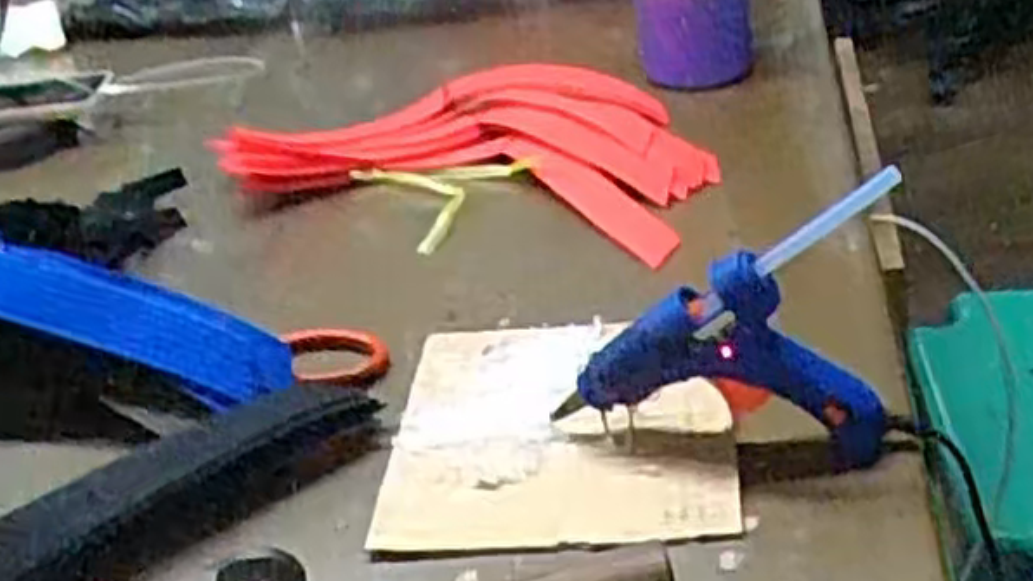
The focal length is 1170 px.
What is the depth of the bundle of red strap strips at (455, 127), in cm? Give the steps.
Opposite edges: (212, 142), (678, 234)
Physical size ≈ 33.8 cm
Size in the image = √((678 - 212)² + (234 - 142)²) = 475 px
Distance = focal length · physical size / size in the image = 1170 · 33.8 / 475 = 83.3 cm
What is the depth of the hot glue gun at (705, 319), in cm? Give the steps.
Opposite edges: (551, 416), (890, 416)
Physical size ≈ 14.6 cm
Size in the image = 890 - 551 = 339 px
Distance = focal length · physical size / size in the image = 1170 · 14.6 / 339 = 50.4 cm
